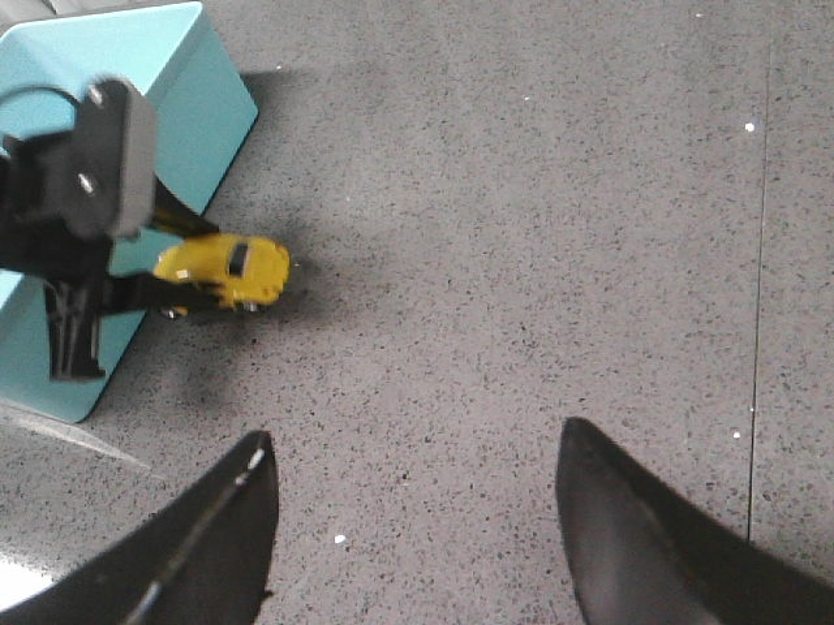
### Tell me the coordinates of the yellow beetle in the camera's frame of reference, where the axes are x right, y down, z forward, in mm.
(-104, -17, 396)

